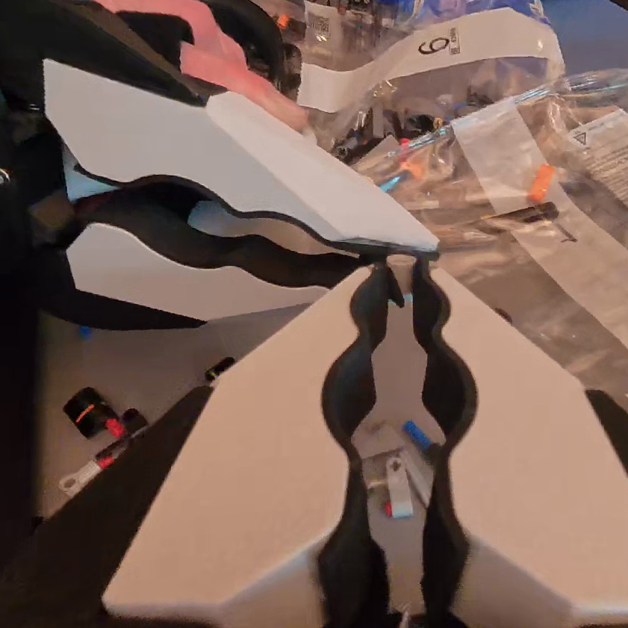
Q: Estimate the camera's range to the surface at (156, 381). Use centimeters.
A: Approx. 30.3 cm
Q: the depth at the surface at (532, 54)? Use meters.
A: Approx. 0.362 m
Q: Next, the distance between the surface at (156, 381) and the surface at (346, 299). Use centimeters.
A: Approx. 20.6 cm
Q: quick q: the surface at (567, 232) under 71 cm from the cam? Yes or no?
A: Yes
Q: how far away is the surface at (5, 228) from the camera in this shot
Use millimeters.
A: Approx. 182 mm
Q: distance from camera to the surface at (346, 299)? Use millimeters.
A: Approx. 116 mm
